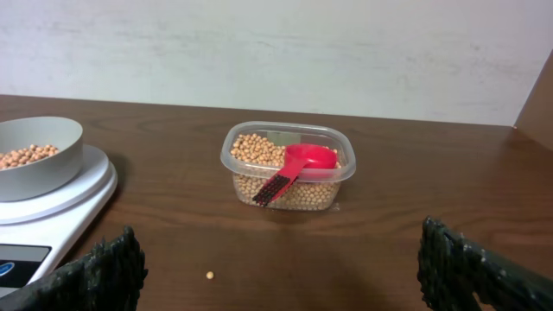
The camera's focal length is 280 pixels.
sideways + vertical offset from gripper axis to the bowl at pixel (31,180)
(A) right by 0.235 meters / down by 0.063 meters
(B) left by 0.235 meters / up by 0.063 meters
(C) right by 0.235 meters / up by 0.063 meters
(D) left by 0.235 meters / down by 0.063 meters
(D)
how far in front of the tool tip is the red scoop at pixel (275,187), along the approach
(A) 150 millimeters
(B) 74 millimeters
(A)
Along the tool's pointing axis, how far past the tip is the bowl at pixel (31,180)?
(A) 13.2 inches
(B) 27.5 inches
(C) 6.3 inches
(C)
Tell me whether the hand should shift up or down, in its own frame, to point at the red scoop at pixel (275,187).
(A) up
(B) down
(B)
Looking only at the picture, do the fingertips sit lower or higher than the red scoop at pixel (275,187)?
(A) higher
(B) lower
(B)
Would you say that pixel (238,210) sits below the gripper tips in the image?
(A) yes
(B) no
(B)
